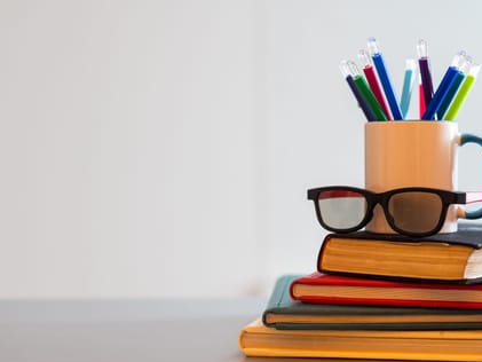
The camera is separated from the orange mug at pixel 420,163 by 1.077 meters.
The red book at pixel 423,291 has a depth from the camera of 1.008 meters.
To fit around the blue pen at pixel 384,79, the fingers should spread 0.008 meters.
